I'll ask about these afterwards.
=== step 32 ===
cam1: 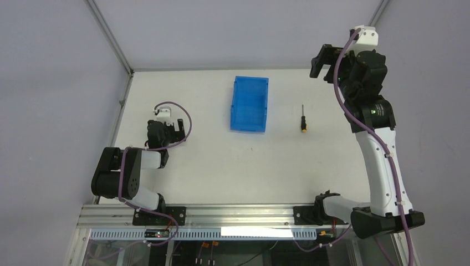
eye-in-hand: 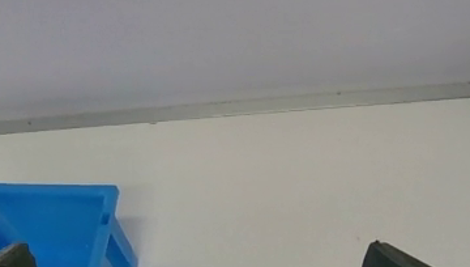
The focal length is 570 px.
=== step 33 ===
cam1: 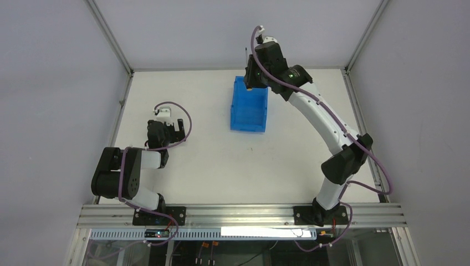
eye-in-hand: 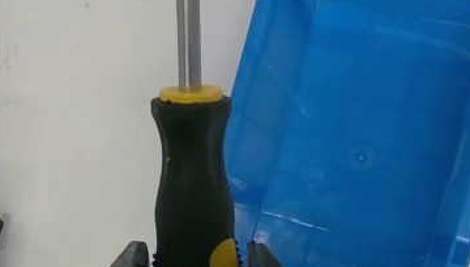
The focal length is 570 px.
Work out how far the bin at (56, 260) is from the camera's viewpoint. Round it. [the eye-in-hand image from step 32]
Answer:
That's 24 inches.
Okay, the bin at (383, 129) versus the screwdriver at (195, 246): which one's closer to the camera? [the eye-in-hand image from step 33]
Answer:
That would be the screwdriver.
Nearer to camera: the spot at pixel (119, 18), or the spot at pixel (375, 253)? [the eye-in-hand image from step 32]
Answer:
It's the spot at pixel (375, 253).
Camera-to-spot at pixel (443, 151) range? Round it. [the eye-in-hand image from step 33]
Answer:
Somewhere near 16 inches.
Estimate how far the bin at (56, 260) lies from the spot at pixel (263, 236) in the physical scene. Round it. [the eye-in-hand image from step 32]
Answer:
Just about 9 inches.
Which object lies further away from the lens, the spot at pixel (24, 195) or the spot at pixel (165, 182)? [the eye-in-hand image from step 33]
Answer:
The spot at pixel (24, 195) is further.
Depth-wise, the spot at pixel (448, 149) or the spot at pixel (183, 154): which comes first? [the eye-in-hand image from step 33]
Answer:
Should be the spot at pixel (183, 154).
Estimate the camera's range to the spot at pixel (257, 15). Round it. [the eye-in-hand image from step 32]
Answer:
It's about 24 inches away.
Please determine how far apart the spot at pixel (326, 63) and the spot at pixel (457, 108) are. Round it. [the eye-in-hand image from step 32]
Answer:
7 inches
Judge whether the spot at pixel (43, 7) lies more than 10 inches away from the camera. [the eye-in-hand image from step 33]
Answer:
Yes
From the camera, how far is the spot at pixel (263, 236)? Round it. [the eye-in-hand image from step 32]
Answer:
I'd say 24 inches.
